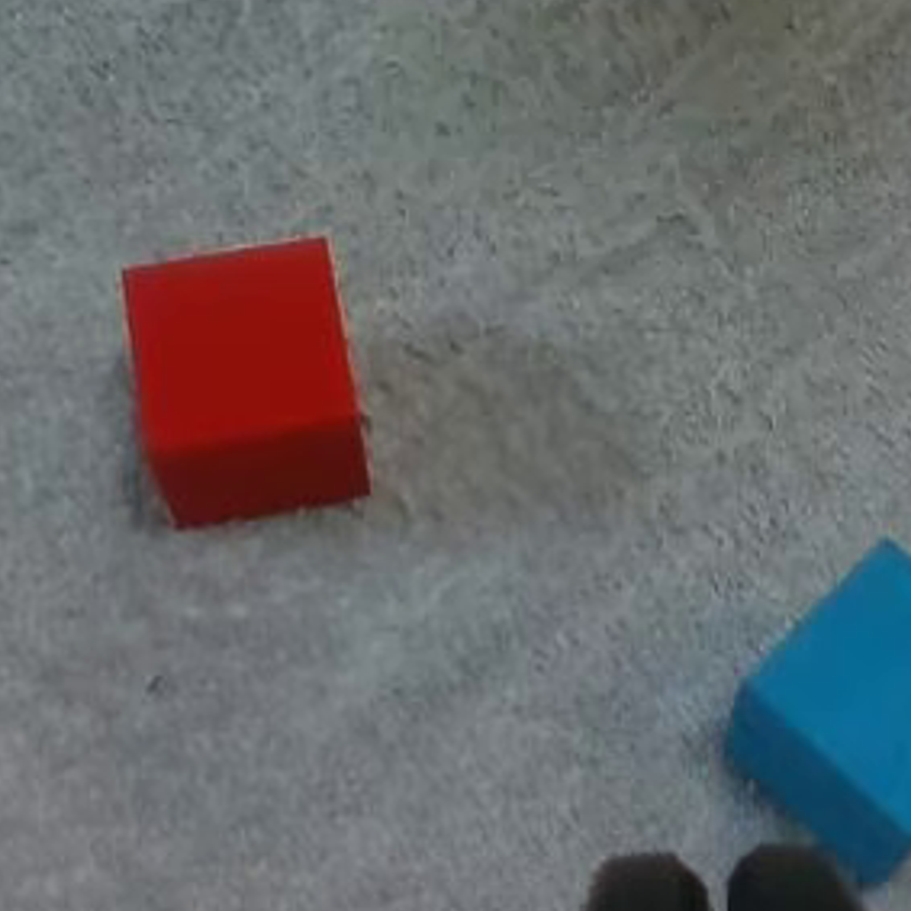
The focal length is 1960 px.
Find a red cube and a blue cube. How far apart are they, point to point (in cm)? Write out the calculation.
Red cube: pixel (236, 378), depth ≈ 36.3 cm
Blue cube: pixel (886, 706), depth ≈ 33.9 cm
Offset across the image ≈ 13.0 cm
Depth offset = 36.3 - 33.9 = 2.4 cm
Distance = √(offset across the image² + depth offset²) = √(13.0² + 2.4²) = 13.2 cm
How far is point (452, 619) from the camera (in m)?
0.386
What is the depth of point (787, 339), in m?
0.416
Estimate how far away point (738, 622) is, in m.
0.388
